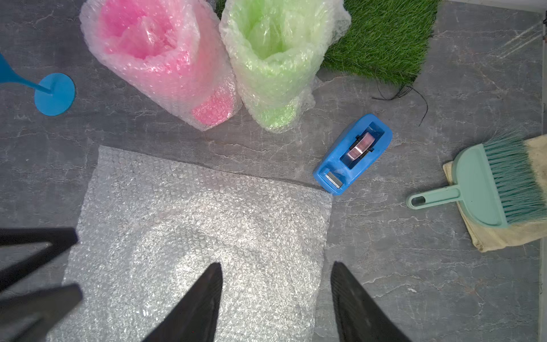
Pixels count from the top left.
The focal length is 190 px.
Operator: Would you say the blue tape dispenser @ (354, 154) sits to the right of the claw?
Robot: yes
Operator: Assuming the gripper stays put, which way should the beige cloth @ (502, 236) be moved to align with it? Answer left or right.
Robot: left
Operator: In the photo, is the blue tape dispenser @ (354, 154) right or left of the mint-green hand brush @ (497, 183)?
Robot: left
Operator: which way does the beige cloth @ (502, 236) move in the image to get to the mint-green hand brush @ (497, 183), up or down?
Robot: up
